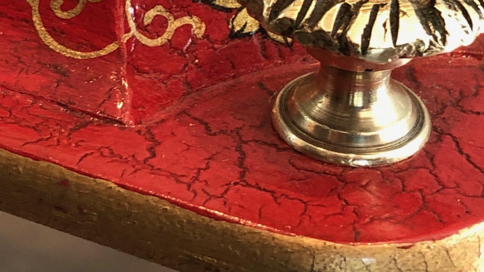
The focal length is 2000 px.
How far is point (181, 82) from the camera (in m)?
0.327
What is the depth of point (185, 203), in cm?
30.6
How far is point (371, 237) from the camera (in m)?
0.299
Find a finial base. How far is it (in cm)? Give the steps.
Location: (352, 114)
Edges: (273, 103), (430, 126)
Apparent size = sqrt((430 - 273)^2 + (126 - 103)^2) = 159 px
Actual size: about 2.5 cm
Distance from the camera = focal length * actual size / apparent size = 2000 * 2.5 / 159 = 31.4 cm
